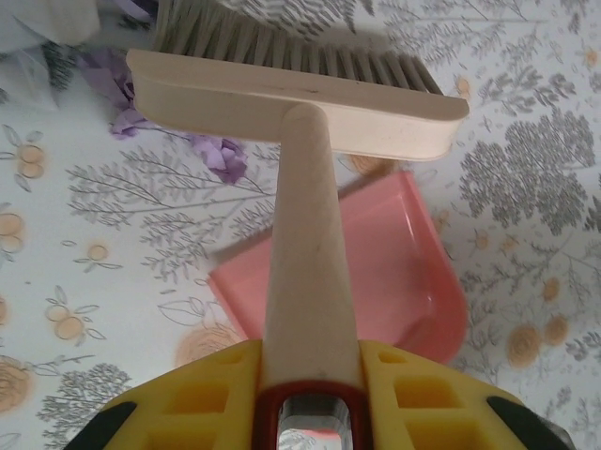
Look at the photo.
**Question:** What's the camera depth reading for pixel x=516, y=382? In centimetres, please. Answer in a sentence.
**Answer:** Pixel x=516, y=382 sits 31.0 centimeters from the camera.

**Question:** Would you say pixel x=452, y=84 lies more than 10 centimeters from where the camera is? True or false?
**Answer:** True

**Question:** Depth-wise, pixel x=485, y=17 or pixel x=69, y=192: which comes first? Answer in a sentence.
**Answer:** In this photo, of pixel x=485, y=17 and pixel x=69, y=192, the one closer to the camera is pixel x=69, y=192.

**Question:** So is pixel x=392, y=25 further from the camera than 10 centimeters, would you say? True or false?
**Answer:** True

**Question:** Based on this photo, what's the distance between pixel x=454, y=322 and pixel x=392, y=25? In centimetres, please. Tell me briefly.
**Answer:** Straight-line distance, pixel x=454, y=322 to pixel x=392, y=25: 20.8 centimeters.

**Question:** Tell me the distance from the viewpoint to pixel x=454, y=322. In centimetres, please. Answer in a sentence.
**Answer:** The range from the camera to pixel x=454, y=322 is 25.1 centimeters.

